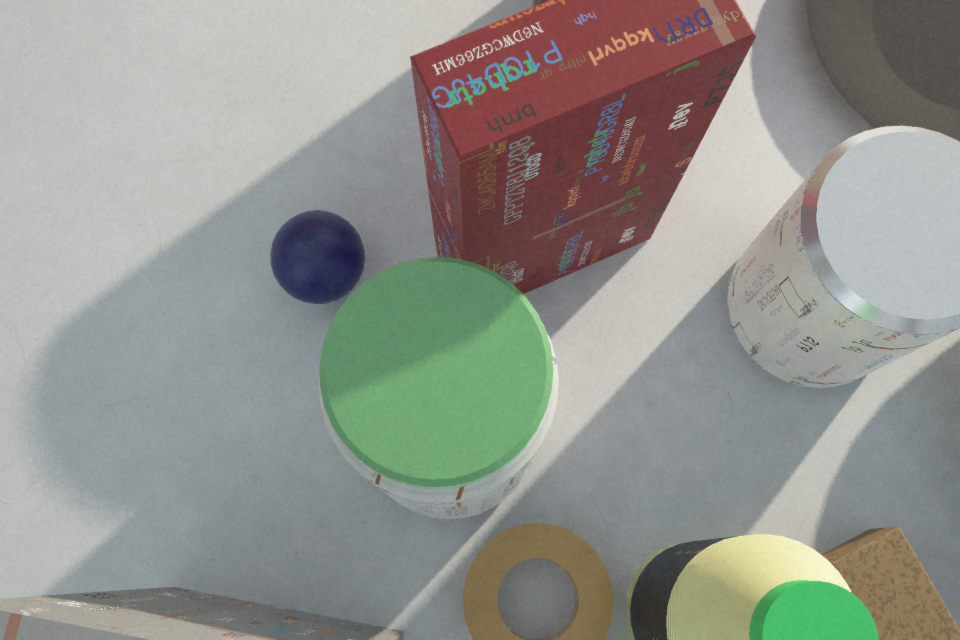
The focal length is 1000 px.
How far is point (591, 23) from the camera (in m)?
0.27
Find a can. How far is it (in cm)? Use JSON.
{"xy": [855, 261], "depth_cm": 32.8}
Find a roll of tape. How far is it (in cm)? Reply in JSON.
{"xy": [551, 549], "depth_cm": 39.5}
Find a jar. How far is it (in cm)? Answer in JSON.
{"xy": [439, 385], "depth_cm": 28.5}
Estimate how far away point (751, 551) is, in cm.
29.9
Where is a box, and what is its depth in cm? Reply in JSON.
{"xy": [569, 127], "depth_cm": 27.8}
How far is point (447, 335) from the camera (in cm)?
28.9
